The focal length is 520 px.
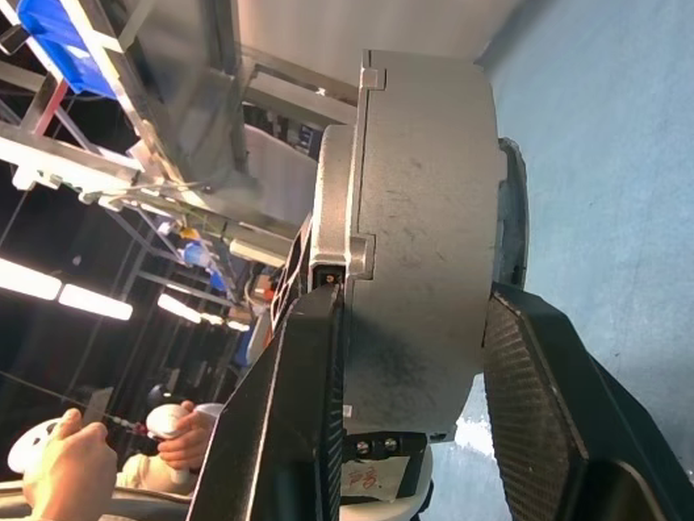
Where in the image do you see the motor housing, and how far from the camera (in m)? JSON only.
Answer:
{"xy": [418, 269], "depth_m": 0.090}

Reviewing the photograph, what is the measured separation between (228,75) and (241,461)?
108.5 centimetres

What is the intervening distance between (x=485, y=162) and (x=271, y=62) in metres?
1.04

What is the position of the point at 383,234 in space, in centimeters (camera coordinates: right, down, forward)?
(0.6, -0.4, 9.0)

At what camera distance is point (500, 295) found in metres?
0.09

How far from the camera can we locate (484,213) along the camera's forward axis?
0.299ft

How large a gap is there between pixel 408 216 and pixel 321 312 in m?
0.02

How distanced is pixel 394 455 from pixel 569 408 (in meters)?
0.12

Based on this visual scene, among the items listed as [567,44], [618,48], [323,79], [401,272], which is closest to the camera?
[401,272]

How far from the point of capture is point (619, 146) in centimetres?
34.7

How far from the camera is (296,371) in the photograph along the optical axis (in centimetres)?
7.1

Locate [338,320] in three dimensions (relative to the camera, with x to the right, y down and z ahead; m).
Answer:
(-0.001, 0.009, 0.083)

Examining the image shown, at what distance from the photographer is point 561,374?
6.8cm

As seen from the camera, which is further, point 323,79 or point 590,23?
point 323,79

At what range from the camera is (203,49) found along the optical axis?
86.0cm

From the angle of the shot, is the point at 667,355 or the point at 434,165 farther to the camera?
the point at 667,355

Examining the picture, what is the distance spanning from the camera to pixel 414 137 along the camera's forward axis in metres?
0.10

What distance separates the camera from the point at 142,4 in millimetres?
555
